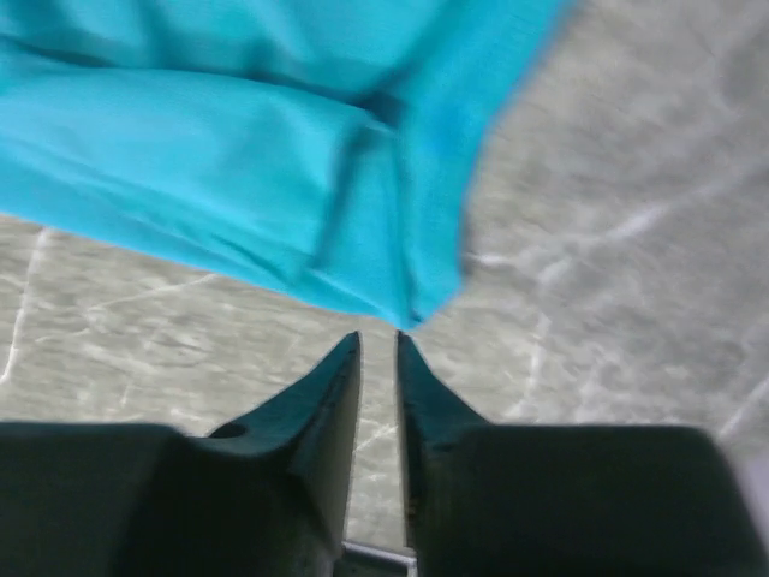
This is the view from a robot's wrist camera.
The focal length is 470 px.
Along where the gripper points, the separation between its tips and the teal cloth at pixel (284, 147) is 3.4 inches.
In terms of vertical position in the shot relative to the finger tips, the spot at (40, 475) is further down.
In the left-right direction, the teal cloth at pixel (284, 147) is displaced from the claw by 1.6 inches left.
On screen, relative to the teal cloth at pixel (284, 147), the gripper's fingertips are lower.
